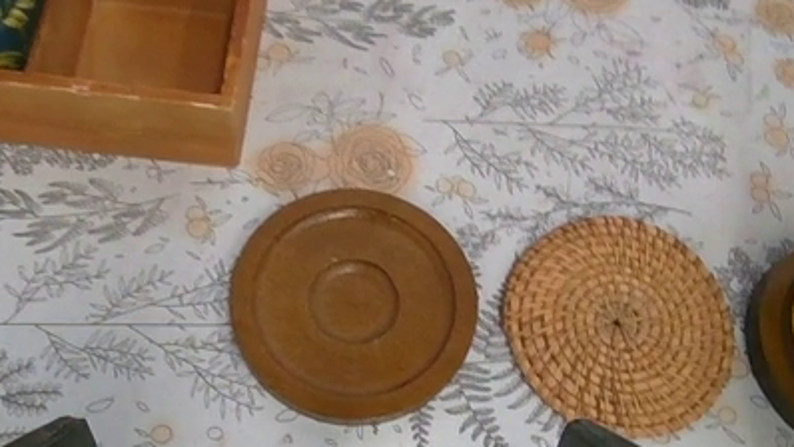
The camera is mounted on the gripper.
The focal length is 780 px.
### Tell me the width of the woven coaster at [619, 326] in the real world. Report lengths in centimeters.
10.6 centimeters

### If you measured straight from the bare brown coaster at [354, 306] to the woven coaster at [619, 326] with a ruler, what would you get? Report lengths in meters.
0.121 meters

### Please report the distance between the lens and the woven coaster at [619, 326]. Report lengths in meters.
0.351 meters

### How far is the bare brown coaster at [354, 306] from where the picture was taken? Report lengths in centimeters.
34.4 centimeters

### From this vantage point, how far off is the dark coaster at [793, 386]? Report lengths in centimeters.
33.9 centimeters

